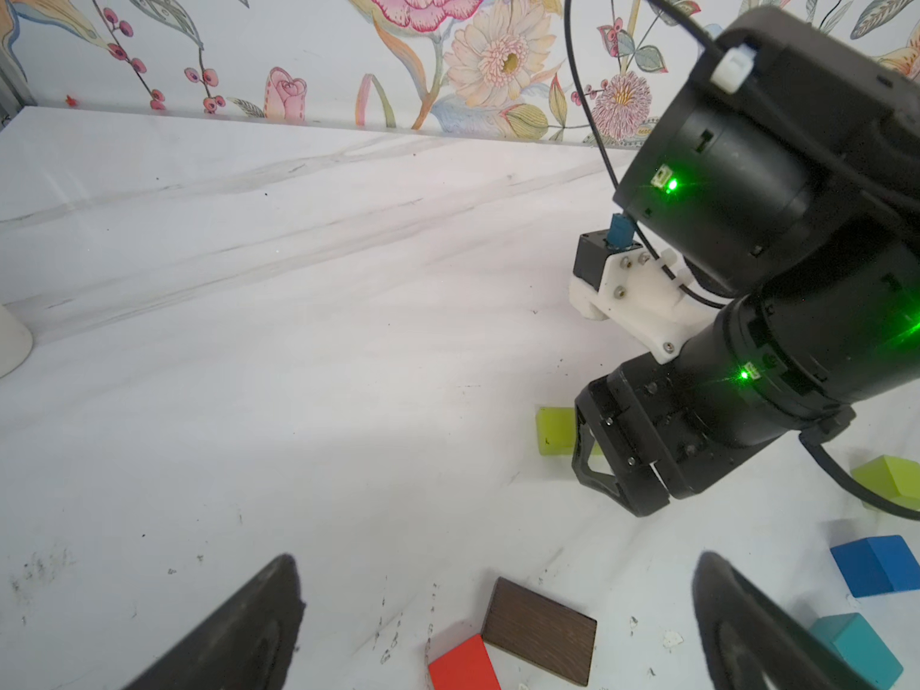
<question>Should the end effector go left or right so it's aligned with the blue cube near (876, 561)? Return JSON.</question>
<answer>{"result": "right"}</answer>
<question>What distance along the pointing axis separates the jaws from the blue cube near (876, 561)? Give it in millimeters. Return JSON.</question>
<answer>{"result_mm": 110}</answer>
